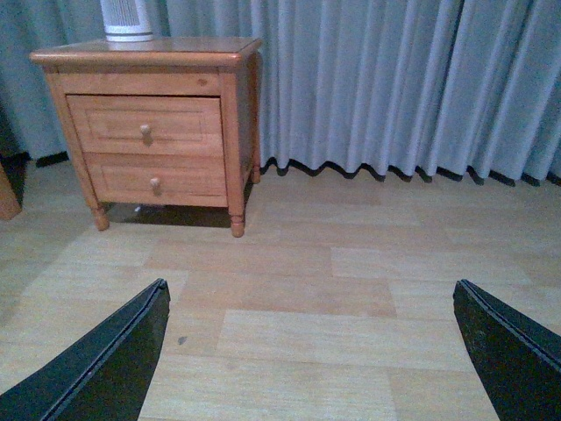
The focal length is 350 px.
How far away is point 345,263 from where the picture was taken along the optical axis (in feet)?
3.11

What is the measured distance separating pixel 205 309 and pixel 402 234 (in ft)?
2.04

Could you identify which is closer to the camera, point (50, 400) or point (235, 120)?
point (50, 400)

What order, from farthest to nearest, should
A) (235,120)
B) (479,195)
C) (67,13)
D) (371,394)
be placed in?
(479,195)
(67,13)
(235,120)
(371,394)

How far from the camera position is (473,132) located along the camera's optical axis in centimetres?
107.4

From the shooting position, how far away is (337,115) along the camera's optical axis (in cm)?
111.7

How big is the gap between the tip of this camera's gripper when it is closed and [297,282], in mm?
798

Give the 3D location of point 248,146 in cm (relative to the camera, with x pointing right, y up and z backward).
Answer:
(-9.5, 19.9, -102.7)

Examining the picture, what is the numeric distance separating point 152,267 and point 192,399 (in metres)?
0.40

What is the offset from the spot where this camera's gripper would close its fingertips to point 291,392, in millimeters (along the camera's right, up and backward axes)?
(12, -302, -532)

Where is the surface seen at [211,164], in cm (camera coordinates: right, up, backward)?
(-17.2, 12.5, -87.0)

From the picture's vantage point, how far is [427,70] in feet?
3.27

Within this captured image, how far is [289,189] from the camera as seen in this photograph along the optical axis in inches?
50.61

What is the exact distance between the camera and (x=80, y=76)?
78.2 centimetres

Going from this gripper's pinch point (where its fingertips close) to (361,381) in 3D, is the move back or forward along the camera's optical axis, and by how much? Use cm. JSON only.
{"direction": "forward", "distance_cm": 55.2}

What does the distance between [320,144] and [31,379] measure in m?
1.17

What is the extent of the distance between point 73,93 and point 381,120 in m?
0.86

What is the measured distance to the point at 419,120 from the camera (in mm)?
1066

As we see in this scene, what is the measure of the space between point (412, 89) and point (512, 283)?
60.9cm

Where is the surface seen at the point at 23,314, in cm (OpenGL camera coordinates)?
(-58.8, -22.8, -78.9)

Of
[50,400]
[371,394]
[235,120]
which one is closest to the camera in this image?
[50,400]

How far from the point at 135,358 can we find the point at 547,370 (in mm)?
89

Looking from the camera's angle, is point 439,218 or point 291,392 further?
point 439,218

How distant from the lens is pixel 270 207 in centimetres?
118.5

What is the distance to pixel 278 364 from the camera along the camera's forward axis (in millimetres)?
683

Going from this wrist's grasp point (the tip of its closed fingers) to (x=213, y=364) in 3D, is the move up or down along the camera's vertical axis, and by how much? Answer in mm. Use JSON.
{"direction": "down", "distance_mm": 271}

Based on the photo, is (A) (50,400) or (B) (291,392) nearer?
(A) (50,400)
